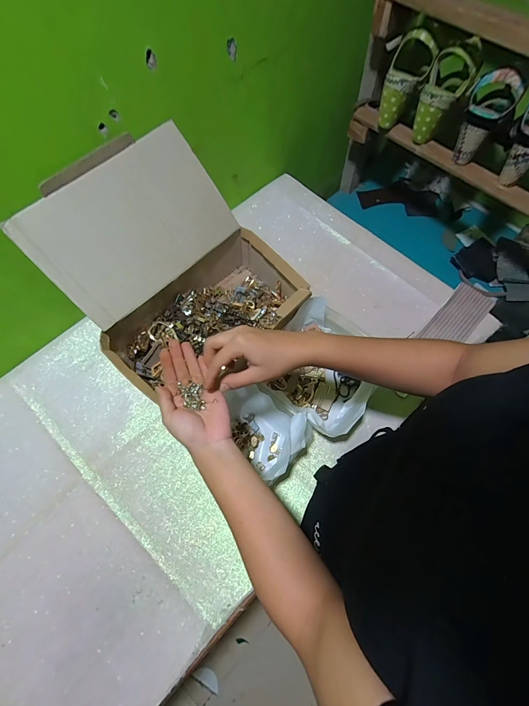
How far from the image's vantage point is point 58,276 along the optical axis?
49.8 centimetres

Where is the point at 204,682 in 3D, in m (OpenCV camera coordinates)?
(-0.197, 1.101, 0.919)

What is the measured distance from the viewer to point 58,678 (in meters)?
0.40

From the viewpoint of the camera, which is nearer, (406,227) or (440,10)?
(440,10)

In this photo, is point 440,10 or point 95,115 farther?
point 440,10

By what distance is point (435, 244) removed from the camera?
90.7cm

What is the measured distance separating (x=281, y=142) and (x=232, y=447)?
763 mm

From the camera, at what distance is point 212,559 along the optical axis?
0.46 meters

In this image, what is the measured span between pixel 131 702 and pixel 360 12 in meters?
1.25

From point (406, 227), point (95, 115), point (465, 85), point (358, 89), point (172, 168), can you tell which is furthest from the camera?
point (406, 227)

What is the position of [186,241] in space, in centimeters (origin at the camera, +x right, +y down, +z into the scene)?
(-14.0, -19.6, 58.7)

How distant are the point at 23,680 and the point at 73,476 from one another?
0.908ft

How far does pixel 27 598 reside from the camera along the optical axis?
17.51 inches

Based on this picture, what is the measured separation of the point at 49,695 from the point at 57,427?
0.39 meters

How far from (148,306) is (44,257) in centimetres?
16.1

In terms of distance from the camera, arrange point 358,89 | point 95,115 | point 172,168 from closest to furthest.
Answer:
point 95,115 → point 172,168 → point 358,89

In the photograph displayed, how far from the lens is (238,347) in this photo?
343 mm

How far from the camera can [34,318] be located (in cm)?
58.5

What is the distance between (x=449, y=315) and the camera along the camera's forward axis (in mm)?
627

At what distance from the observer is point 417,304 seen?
0.65 meters

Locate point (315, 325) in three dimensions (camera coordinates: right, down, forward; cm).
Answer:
(10.4, -4.8, 61.8)

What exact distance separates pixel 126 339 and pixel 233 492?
39.8cm

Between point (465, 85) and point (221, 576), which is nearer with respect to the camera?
point (221, 576)
